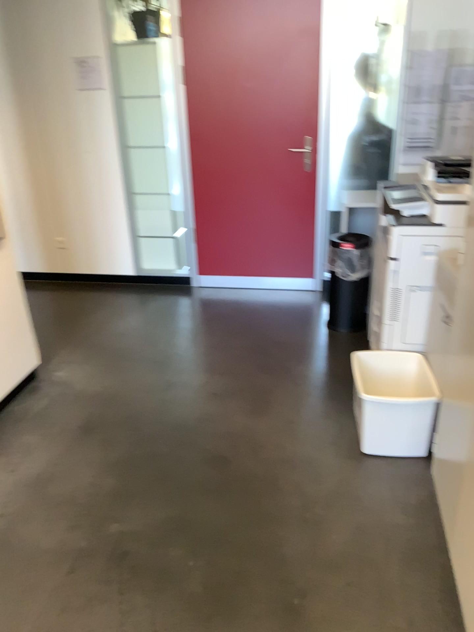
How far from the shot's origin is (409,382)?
248 cm

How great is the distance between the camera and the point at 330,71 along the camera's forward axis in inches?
140

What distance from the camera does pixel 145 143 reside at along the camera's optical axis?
4023mm

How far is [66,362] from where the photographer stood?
318cm

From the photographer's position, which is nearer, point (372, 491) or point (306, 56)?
point (372, 491)

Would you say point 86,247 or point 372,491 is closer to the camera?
point 372,491

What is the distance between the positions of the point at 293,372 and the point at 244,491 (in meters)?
1.00

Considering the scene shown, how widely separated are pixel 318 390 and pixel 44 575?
158 centimetres

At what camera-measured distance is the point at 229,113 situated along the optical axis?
375cm

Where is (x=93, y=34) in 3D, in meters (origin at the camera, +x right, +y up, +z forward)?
(-1.00, 1.93, 3.70)

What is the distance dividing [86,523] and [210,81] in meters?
2.97

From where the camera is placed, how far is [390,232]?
7.93 feet

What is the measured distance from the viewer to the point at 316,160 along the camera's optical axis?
12.3 feet

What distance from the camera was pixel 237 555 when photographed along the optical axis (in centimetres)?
185

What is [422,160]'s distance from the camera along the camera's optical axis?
3.51 metres

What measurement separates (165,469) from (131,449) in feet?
0.74

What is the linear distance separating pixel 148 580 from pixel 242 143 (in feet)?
9.73

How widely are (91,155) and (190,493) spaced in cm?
289

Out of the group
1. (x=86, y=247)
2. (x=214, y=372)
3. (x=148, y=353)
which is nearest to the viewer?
(x=214, y=372)

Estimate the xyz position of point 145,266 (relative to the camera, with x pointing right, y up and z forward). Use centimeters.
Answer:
(-76, 36, 443)

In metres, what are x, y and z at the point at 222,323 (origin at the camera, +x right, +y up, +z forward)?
(-0.10, -0.10, 3.66)

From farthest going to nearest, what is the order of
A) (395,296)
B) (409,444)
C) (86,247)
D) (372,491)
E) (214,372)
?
(86,247)
(214,372)
(395,296)
(409,444)
(372,491)

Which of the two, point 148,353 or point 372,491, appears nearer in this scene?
point 372,491
